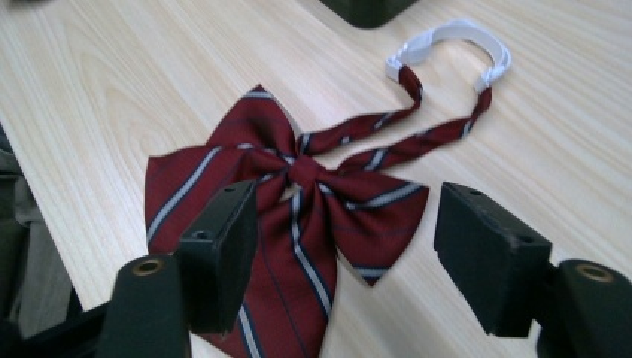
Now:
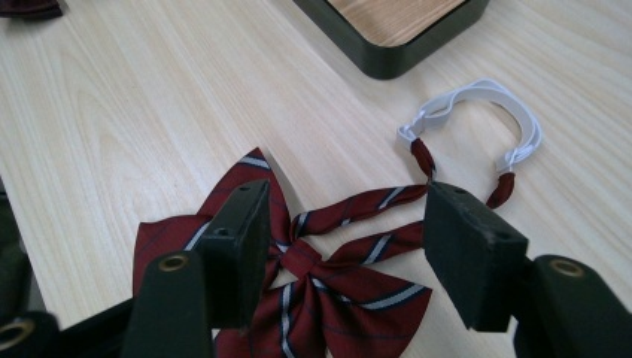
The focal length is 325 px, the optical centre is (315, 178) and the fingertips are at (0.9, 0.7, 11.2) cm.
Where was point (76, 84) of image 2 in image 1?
[80, 48]
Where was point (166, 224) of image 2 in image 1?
[174, 156]
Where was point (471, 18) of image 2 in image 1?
out of view
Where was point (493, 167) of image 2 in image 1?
[473, 90]
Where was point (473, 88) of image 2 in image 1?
[448, 26]
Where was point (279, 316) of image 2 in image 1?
[289, 225]
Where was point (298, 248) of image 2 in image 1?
[304, 160]
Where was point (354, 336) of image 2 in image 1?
[361, 232]
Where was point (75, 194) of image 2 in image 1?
[82, 142]
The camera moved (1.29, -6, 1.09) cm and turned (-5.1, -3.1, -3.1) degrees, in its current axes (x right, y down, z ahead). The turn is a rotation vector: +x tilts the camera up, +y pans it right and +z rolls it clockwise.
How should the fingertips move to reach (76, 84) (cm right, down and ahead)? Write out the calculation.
In image 1: (80, 48)
Lens distortion: small
With the camera's turn undone = (80, 48) rotated by (5.1, 3.1, 3.1) degrees = (105, 6)
Parallax in y = 6 - 84 = -78 px
Pixels from centre = 6 - 178 = -172 px
Depth = (focal length * move down - pixels from centre * move ahead) / parallax = (325 * (-6) - (-172) * 1.09) / (-78) = (-1950 - (-187.48)) / (-78) = -1762.52 / (-78) = 22.6 cm
Right of the camera ≈ -16.8 cm
Down from the camera ≈ -6.7 cm
Offset = (right, down, depth) - fingertips = (-16.8, -6.7, 22.6) - (0.9, 0.7, 11.2) = (-17.7, -7.4, 11.4) cm
Between the fingers? no
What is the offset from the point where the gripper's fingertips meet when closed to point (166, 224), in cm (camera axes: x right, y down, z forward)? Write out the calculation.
In image 1: (174, 156)
Lens distortion: small
With the camera's turn undone = (174, 156) rotated by (5.1, 3.1, 3.1) degrees = (195, 120)
Parallax in y = 120 - 224 = -104 px
Pixels from centre = 120 - 178 = -58 px
Depth = (focal length * move down - pixels from centre * move ahead) / parallax = (325 * (-6) - (-58) * 1.09) / (-104) = (-1950 - (-63.22)) / (-104) = -1886.78 / (-104) = 18.1 cm
Right of the camera = (x - centre x) * depth / focal length = (166 - 315) * 18.1 / 325 = -8.3 cm
Down from the camera = (y - centre y) * depth / focal length = (224 - 178) * 18.1 / 325 = 2.6 cm
Offset = (right, down, depth) - fingertips = (-8.3, 2.6, 18.1) - (0.9, 0.7, 11.2) = (-9.2, 1.9, 6.9) cm
Between the fingers? no
